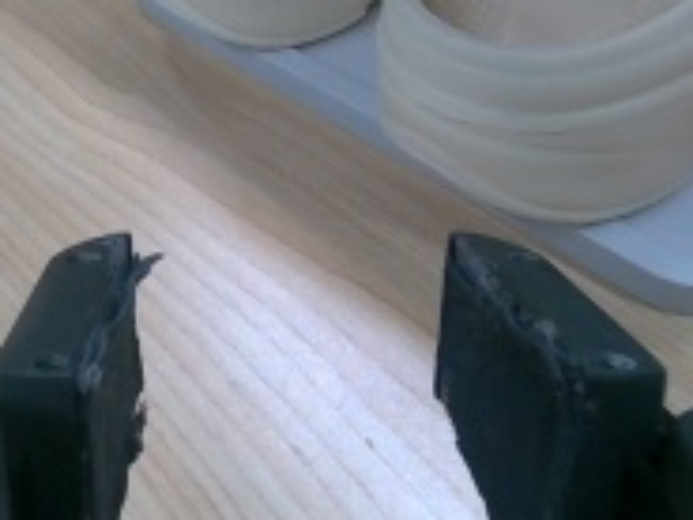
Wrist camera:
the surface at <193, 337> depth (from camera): 0.224 m
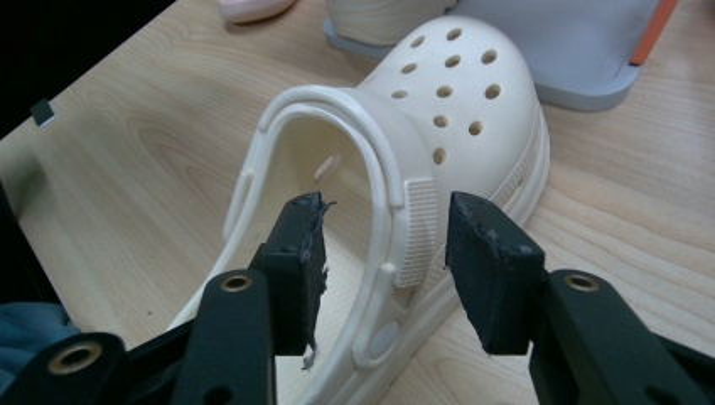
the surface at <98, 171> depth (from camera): 0.322 m
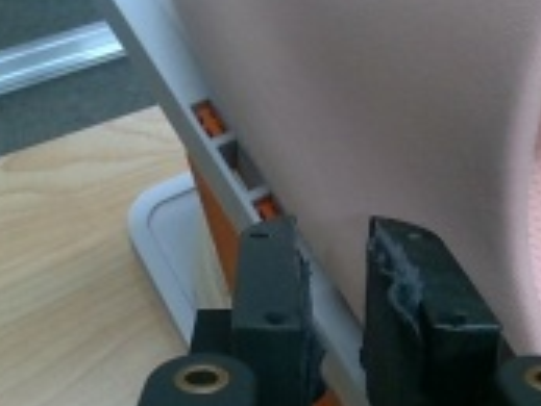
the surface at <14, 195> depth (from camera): 0.328 m
